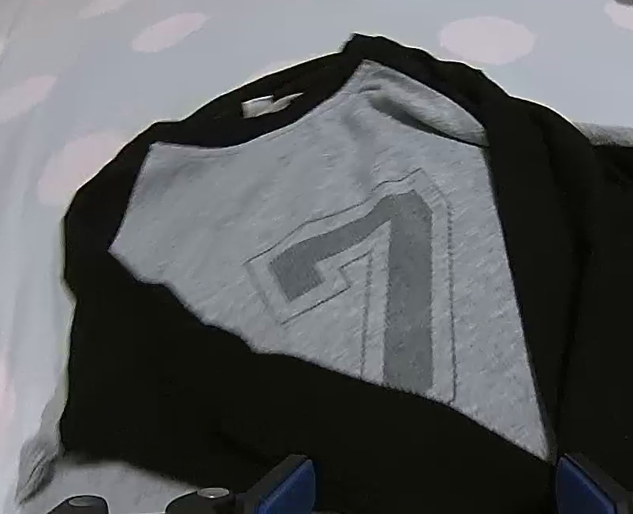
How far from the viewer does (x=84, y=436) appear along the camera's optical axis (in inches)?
8.67

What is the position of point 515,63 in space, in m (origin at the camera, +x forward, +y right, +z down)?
(0.364, 0.128, -0.133)

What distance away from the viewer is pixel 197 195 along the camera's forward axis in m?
0.322

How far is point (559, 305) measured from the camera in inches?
8.91

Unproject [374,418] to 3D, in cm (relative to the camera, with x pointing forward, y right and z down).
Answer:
(20.5, 2.0, 5.8)

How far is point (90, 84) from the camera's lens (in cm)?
45.9

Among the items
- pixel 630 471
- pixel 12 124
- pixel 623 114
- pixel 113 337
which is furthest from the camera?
pixel 12 124

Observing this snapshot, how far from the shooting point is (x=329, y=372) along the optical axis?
8.72 inches

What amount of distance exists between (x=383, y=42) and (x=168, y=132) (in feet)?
0.482

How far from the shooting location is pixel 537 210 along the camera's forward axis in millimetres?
260

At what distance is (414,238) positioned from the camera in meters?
0.270

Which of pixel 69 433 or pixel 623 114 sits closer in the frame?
pixel 69 433

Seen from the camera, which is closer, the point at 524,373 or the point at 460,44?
the point at 524,373

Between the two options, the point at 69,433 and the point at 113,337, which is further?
the point at 113,337

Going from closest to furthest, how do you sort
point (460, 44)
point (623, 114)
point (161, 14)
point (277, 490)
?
1. point (277, 490)
2. point (623, 114)
3. point (460, 44)
4. point (161, 14)

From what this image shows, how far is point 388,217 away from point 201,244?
9.5 cm

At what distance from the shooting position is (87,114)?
426 mm

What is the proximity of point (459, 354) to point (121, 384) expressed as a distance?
0.141 m

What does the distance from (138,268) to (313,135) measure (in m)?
0.124

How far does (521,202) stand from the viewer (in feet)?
0.873

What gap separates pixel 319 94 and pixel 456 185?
0.118 metres

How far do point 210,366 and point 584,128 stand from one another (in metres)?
0.219

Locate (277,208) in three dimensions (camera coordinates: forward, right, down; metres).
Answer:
(0.302, -0.020, -0.025)
